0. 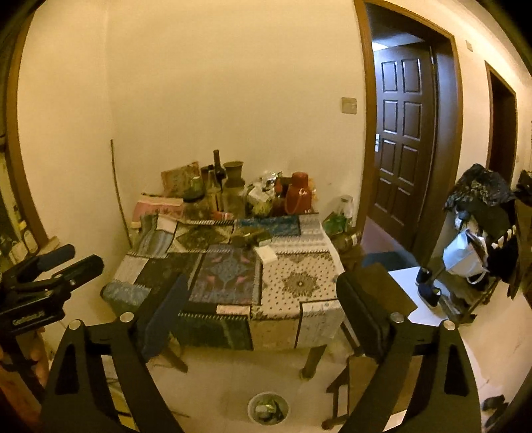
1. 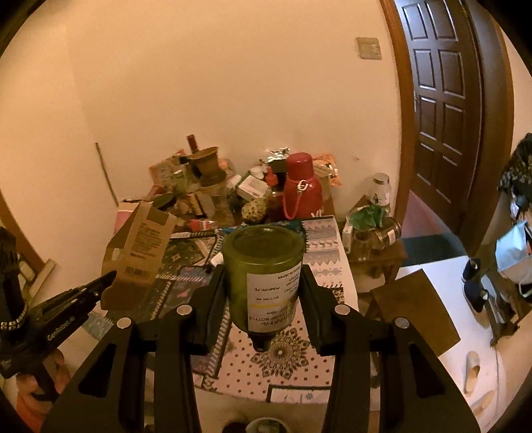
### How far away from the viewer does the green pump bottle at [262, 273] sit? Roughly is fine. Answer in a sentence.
Judging by eye, the green pump bottle at [262, 273] is 0.09m from the camera.

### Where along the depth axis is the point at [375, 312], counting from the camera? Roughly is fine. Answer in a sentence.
In this image, the depth of the point at [375, 312] is roughly 0.57m.

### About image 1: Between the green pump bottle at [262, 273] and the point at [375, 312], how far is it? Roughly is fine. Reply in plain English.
Straight-line distance, the point at [375, 312] to the green pump bottle at [262, 273]: 0.69m.

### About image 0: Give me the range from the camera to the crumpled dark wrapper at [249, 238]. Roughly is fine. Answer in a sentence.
The crumpled dark wrapper at [249, 238] lies at roughly 0.66m from the camera.

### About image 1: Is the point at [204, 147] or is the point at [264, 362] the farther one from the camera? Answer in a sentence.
Seen from the camera, of the point at [204, 147] and the point at [264, 362] the further one is the point at [204, 147].

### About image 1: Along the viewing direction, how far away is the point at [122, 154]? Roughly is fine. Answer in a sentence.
Seen from the camera, the point at [122, 154] lies at a depth of 0.84m.

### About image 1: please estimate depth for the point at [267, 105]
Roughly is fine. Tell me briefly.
The depth of the point at [267, 105] is 0.64m.

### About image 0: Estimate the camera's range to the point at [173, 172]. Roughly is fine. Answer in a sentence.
The range from the camera to the point at [173, 172] is 1.02m.

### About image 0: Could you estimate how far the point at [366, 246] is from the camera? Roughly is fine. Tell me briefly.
The point at [366, 246] is at a depth of 1.68m.

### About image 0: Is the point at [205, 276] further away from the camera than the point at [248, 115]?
No

